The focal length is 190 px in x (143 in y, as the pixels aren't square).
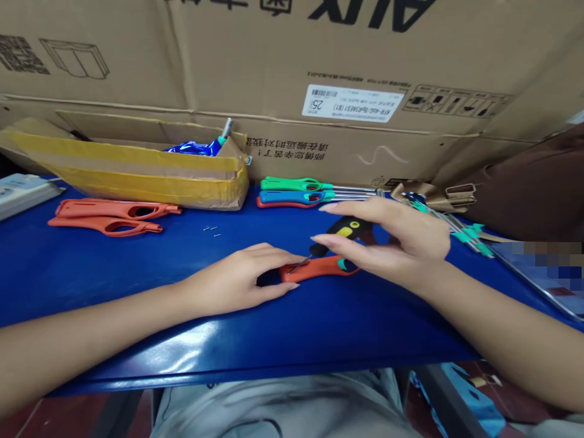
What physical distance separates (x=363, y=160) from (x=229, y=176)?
0.283 meters

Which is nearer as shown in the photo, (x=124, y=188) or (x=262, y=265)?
(x=262, y=265)

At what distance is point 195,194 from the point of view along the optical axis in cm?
29.1

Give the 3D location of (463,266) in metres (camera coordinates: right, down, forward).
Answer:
(0.310, 0.113, 0.382)

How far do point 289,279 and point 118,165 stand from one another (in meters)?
0.293

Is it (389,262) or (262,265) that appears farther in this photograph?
(262,265)

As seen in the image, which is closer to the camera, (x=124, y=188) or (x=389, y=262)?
(x=389, y=262)

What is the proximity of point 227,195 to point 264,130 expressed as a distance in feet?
0.527

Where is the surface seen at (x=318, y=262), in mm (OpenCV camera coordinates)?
(37, 82, 279)

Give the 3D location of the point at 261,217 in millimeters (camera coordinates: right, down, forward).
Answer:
(-57, -4, 362)

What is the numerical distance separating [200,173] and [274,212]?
16.4cm

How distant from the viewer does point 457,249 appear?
0.398 metres

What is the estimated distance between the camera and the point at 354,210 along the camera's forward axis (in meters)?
0.142

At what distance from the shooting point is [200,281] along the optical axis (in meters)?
0.198

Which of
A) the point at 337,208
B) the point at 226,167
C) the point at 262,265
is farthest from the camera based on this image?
the point at 226,167

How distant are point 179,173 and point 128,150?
0.203ft

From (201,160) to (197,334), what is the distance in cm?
26.6

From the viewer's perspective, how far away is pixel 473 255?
0.380m

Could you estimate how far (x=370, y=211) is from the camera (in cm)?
13.7

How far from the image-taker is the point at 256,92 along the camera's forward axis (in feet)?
0.883

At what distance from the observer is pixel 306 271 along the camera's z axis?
267 millimetres

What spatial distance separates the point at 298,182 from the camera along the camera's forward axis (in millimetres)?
416

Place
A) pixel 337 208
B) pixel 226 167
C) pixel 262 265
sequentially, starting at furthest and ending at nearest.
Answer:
pixel 226 167 > pixel 262 265 > pixel 337 208
